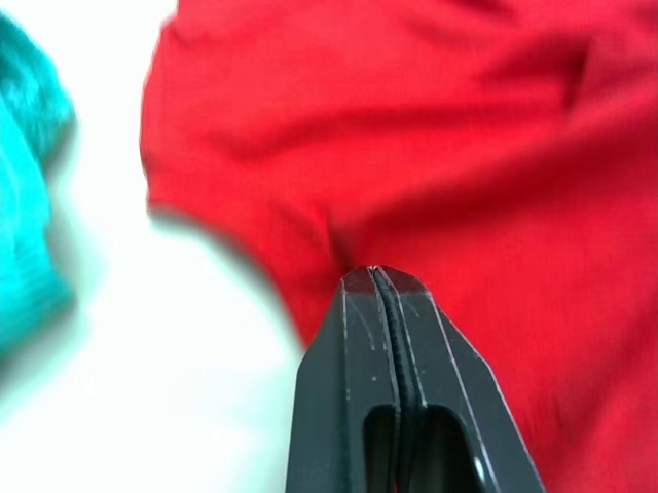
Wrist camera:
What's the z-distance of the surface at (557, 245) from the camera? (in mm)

110 mm

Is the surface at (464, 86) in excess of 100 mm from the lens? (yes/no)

yes

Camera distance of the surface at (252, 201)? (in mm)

129 mm

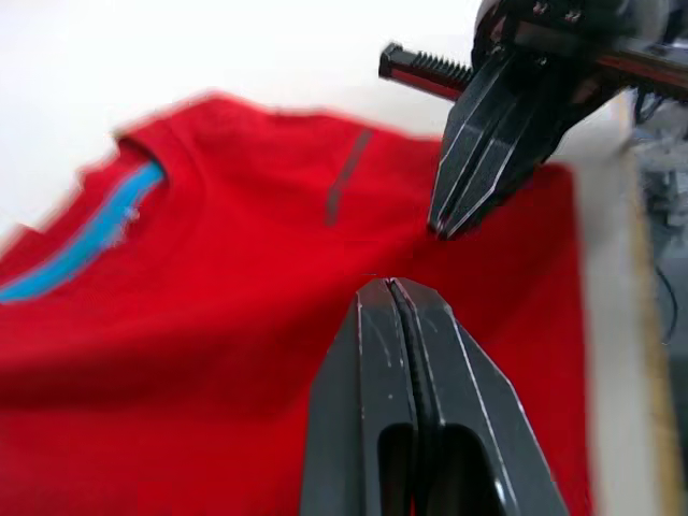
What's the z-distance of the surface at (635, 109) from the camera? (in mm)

242 mm

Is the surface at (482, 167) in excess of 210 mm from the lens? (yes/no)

no

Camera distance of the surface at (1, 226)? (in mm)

199 mm

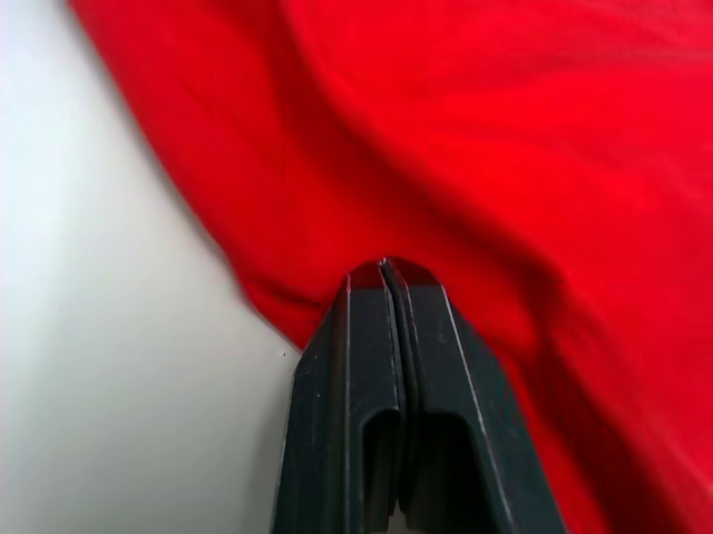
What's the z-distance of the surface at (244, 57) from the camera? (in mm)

121 mm

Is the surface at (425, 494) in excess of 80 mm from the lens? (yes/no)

no

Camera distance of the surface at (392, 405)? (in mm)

56 mm

